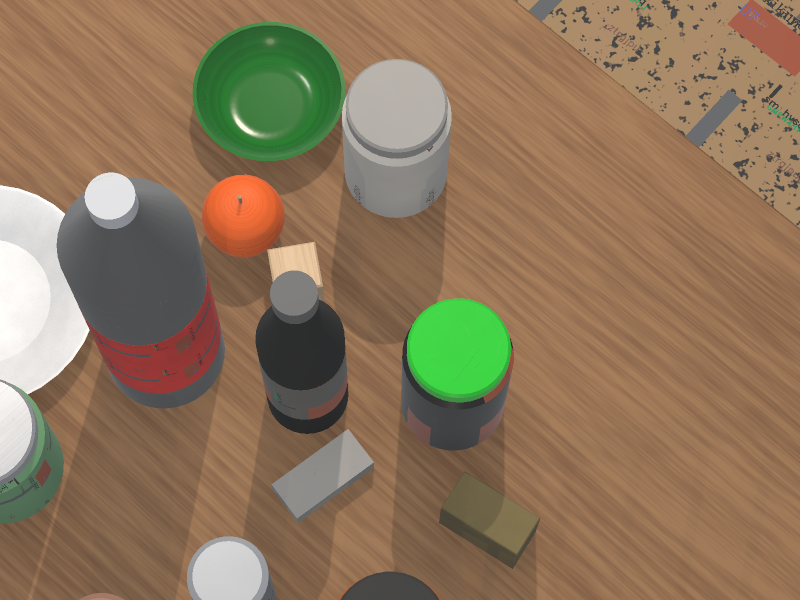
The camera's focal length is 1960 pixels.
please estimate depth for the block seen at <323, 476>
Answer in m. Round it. 1.4 m
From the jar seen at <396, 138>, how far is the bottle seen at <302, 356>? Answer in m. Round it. 0.2 m
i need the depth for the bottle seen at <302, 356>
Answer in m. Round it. 1.3 m
